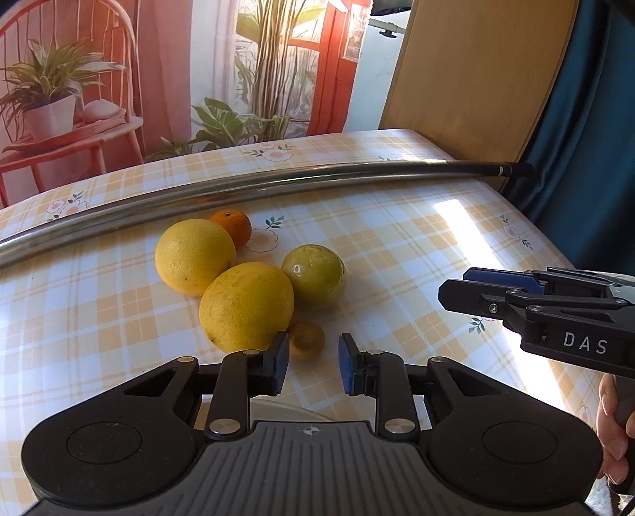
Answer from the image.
Which one is less deep in the scene, the spot at pixel (125,193) or the spot at pixel (159,352)? -> The spot at pixel (159,352).
From where the camera is, is the spot at pixel (238,251) the more distant one compared to the spot at pixel (204,274)? -> Yes.
How far is the spot at pixel (260,133) from where the picture was taken? -> 0.631 m.
Is the spot at pixel (458,199) less than 0.5 m from the camera? -> Yes.
The spot at pixel (260,133) and the spot at pixel (204,274): distance? -> 0.557 m.
